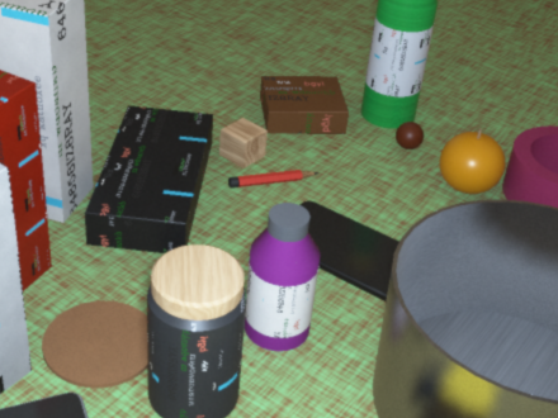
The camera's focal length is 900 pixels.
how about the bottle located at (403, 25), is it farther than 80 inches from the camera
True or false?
False
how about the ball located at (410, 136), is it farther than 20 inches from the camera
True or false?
True
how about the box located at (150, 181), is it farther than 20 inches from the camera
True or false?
True
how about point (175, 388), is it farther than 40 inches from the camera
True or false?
False
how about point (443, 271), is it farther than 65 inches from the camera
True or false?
False
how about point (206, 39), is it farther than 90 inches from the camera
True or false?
False
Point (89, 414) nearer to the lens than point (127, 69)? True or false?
True
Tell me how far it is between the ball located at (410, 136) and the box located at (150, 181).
Estimated: 11.1 inches.
